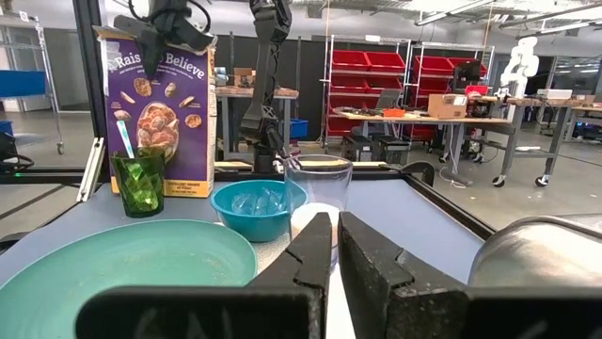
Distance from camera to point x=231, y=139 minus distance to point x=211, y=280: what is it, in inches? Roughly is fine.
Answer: approx. 99 inches
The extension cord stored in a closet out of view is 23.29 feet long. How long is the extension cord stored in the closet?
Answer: The extension cord is 23.29 feet long.
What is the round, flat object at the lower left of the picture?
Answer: It is a teal plate.
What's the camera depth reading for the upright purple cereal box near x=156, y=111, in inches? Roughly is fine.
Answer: approx. 22 inches
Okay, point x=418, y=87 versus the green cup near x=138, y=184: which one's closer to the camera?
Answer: the green cup near x=138, y=184
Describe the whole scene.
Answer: A black gripper reaches over a table holding tableware, including a clear cup, a blue bowl, a teal plate and a green cup, with a purple box standing behind them. Another black robot arm stands at the far side of the table. In the background are workbenches and shelves filled with red bins.
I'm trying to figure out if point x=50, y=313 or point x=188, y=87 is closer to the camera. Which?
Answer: point x=50, y=313
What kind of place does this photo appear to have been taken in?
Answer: A robotics lab or workshop
